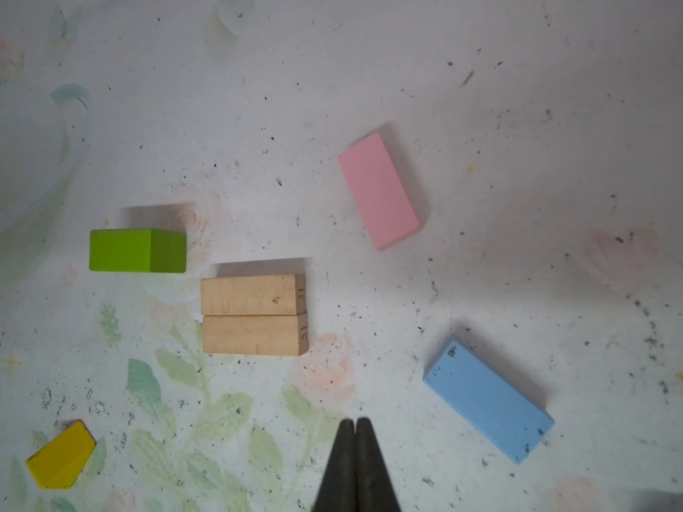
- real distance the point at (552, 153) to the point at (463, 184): 48 millimetres
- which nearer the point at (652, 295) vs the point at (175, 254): the point at (652, 295)
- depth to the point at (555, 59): 158 millimetres
